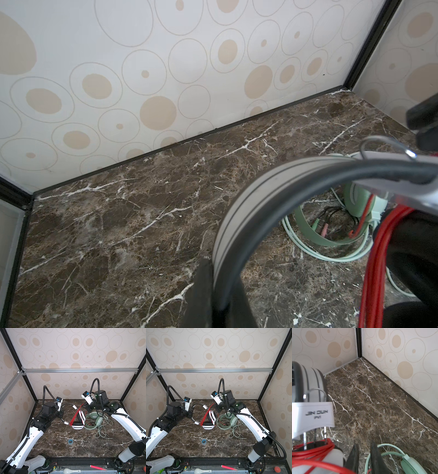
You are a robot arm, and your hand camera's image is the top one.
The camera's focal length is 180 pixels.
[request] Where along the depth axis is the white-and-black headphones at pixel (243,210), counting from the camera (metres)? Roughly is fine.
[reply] 0.08
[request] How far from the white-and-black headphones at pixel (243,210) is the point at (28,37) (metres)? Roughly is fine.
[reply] 0.49
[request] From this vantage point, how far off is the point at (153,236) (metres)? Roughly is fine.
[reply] 0.43
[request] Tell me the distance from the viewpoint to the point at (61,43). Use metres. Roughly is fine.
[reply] 0.35
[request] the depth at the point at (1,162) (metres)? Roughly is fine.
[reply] 0.44
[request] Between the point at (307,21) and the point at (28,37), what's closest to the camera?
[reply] point at (28,37)
